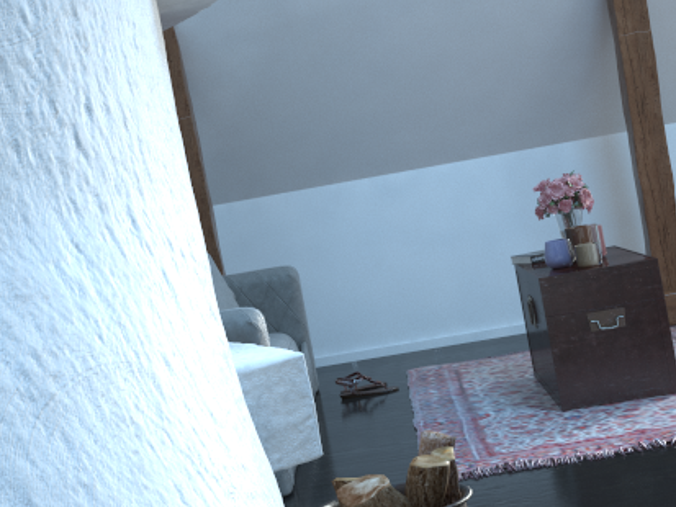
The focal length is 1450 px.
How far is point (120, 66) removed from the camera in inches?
85.2

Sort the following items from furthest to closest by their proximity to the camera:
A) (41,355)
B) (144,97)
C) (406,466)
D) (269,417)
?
(406,466)
(269,417)
(144,97)
(41,355)

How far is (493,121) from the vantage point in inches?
299

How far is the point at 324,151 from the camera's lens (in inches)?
299

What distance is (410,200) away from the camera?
7.76m

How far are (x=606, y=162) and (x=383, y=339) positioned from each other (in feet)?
4.87

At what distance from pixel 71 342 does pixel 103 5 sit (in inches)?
23.9

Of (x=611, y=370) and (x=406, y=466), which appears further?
(x=611, y=370)

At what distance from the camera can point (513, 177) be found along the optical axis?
7.74 m

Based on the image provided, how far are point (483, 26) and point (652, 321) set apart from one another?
232cm

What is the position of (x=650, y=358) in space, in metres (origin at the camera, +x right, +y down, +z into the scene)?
(1.11, 0.37, 5.34)

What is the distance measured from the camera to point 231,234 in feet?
25.6

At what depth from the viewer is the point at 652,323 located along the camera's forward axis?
17.5 feet

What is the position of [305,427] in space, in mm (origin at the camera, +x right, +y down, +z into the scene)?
(-64, 330, 2769)

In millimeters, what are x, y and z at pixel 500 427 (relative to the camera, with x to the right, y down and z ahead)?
(567, 614, 5235)

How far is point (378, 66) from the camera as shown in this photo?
23.8 feet

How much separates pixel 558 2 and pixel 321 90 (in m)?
1.23

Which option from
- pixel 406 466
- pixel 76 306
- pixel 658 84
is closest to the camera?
pixel 76 306

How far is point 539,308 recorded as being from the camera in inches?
217

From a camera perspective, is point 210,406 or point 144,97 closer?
point 210,406

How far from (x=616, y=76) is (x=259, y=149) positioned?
1844 millimetres

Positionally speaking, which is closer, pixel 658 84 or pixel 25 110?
pixel 25 110

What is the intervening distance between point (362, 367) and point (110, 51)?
546 centimetres
